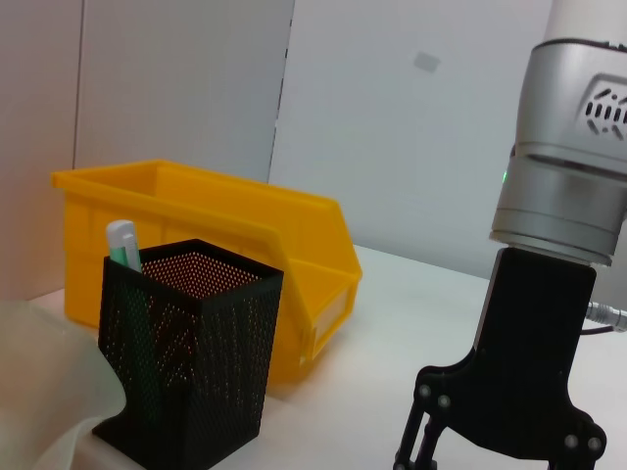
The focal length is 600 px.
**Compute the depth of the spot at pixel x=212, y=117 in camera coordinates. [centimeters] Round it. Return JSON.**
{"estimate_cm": 70}

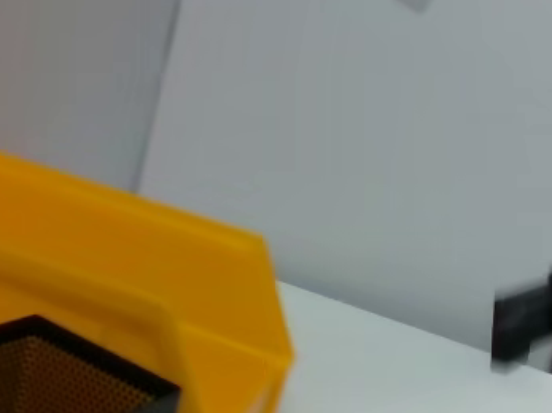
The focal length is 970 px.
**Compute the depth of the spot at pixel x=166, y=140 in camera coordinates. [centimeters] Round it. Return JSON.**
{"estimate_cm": 87}

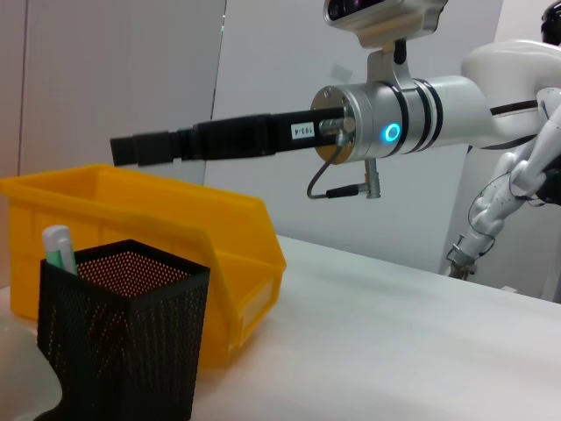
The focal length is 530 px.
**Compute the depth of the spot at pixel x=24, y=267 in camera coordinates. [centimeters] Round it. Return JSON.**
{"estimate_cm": 44}

